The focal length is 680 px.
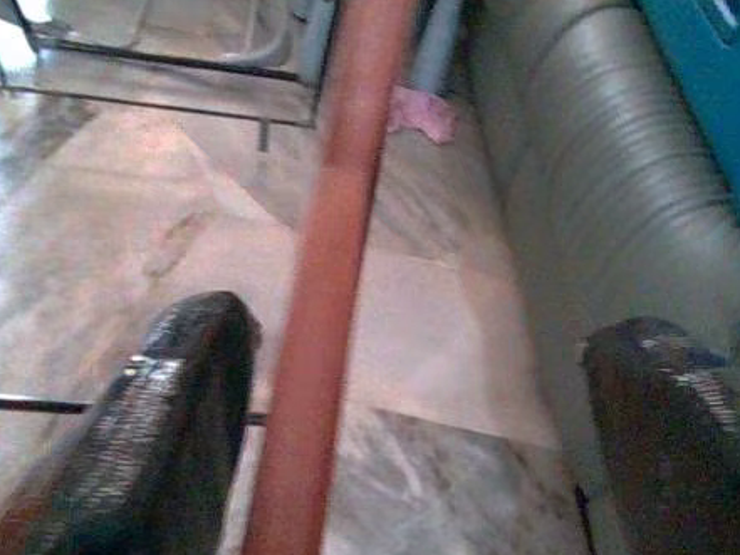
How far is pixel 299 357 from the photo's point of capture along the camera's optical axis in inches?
4.24

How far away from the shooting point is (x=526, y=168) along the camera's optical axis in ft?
3.47

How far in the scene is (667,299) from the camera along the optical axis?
60.3cm

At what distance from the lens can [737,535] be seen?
0.209 feet

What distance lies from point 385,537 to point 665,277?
1.544ft

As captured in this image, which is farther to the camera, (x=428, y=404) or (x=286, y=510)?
(x=428, y=404)

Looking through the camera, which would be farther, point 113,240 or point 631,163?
point 113,240

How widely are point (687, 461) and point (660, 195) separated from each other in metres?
0.62

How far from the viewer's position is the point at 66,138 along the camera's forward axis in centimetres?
114.3

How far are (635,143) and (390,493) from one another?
516 mm

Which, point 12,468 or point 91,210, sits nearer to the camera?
point 12,468

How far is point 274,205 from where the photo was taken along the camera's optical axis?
3.798 ft

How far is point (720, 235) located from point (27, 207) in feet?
3.08

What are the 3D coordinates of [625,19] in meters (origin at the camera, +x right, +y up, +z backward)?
(0.300, 0.303, -0.826)

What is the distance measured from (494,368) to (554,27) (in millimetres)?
486

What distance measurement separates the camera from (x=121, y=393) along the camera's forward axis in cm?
7.0

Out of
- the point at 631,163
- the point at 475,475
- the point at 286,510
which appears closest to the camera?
the point at 286,510

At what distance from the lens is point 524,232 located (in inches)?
41.44

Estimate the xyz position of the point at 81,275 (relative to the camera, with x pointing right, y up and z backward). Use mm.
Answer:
(-418, 2, -973)

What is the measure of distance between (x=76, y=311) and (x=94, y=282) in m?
0.06

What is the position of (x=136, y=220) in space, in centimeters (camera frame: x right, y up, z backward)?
(-36.7, 8.9, -106.4)

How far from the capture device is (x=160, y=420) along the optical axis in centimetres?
6.5

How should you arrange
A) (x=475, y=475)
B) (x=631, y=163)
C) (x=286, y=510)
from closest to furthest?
(x=286, y=510)
(x=631, y=163)
(x=475, y=475)
